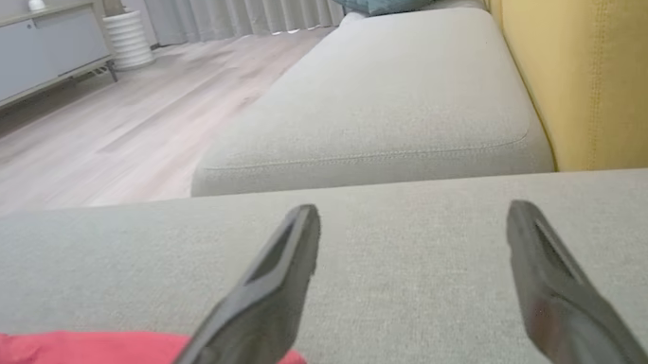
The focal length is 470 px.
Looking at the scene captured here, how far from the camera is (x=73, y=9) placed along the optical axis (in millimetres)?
2962

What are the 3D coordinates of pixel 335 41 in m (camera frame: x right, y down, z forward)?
(0.035, -0.398, 1.327)

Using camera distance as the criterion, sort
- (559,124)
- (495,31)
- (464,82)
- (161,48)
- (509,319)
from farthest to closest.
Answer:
(161,48), (495,31), (464,82), (559,124), (509,319)

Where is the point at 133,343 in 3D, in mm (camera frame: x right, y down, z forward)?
(-113, 98, 303)

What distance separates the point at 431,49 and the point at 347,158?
501 millimetres

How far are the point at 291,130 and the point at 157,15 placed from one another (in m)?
3.91

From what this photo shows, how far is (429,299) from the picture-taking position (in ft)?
1.03

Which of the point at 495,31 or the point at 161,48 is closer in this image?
the point at 495,31

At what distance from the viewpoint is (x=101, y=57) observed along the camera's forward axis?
3155 millimetres

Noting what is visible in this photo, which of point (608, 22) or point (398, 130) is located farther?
point (398, 130)

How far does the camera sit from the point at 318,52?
4.017 feet

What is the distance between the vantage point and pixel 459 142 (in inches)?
25.25

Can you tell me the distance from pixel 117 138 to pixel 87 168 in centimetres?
29.1

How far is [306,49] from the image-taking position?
316.3 cm

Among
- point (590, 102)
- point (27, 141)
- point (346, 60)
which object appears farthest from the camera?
point (27, 141)

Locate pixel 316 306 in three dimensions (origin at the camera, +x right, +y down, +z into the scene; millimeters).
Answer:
(-4, 89, 336)

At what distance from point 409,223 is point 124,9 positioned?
3.73 m

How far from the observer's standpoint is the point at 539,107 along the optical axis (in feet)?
2.37

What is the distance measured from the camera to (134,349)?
0.978 feet

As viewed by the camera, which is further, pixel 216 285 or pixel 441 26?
pixel 441 26

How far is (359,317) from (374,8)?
4.905 feet

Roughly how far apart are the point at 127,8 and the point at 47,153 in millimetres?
2106

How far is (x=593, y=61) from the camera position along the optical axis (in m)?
0.50
